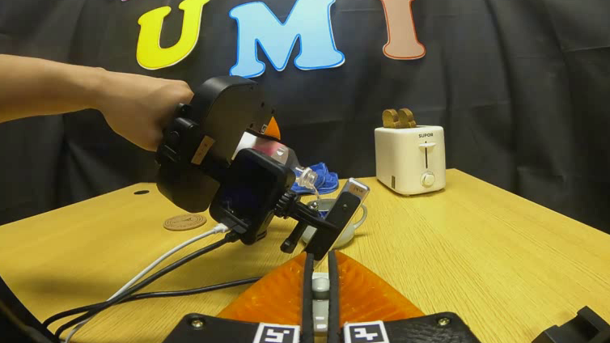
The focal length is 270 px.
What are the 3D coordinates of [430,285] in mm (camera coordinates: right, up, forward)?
(129, -141, 226)

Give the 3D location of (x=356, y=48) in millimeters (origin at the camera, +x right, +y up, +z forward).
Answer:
(152, 415, 679)

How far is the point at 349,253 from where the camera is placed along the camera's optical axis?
0.334m

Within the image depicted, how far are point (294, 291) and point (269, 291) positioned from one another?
0.011 metres

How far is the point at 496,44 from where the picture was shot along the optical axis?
1.868ft

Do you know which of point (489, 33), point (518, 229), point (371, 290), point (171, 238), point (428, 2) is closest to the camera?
point (371, 290)

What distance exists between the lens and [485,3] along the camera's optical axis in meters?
0.540

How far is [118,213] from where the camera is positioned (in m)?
0.529

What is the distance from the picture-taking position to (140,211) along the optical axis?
548mm

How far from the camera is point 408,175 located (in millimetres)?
522

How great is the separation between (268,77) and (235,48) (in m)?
0.159

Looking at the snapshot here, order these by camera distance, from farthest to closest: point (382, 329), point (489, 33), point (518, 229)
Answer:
1. point (489, 33)
2. point (518, 229)
3. point (382, 329)

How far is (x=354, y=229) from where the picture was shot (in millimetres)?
375

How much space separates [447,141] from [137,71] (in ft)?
3.557

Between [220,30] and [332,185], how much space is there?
0.650 metres

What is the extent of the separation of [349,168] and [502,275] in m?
0.596

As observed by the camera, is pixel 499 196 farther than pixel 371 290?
Yes

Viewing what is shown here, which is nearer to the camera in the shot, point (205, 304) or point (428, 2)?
point (205, 304)

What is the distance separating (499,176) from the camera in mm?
645

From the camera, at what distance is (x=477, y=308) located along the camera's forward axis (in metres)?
0.165

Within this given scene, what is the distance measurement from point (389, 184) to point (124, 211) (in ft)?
2.200

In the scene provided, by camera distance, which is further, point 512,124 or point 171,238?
point 512,124

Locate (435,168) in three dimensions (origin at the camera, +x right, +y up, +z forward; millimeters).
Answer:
(281, 1, 508)
